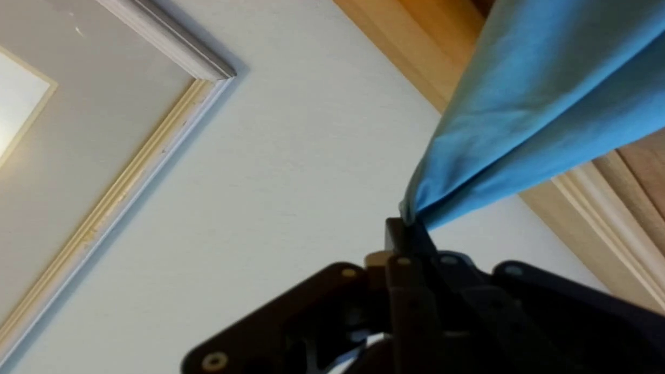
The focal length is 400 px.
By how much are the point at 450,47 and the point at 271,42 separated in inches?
9.19

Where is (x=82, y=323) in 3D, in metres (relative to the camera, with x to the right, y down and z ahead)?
(-0.288, 0.158, 0.458)

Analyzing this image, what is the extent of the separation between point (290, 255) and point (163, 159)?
0.574ft

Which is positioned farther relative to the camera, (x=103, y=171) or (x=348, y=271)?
(x=103, y=171)

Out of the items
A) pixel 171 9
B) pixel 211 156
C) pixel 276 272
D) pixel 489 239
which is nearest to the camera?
pixel 171 9

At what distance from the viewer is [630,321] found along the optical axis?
0.313 ft

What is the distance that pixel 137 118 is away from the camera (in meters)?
0.392

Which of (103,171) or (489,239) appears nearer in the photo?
(103,171)

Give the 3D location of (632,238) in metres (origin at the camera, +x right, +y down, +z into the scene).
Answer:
(0.206, 0.035, 0.270)

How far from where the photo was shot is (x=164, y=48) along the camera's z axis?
0.370 m

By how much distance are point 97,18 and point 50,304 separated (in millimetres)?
313

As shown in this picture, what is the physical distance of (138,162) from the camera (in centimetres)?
39.6

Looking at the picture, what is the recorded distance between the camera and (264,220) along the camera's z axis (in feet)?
1.456

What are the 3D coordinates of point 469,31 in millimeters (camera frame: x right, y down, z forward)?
(65, -74, 189)

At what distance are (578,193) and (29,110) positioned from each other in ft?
1.560

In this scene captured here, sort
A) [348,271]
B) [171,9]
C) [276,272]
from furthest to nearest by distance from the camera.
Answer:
[276,272] > [171,9] > [348,271]

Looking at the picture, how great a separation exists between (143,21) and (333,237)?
289 millimetres

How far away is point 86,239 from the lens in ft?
1.334

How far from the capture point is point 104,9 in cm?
36.4

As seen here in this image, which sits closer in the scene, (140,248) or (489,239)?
(140,248)

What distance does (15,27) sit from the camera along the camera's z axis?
36.3cm

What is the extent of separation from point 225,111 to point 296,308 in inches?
13.05

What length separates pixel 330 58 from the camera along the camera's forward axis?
1.308 feet
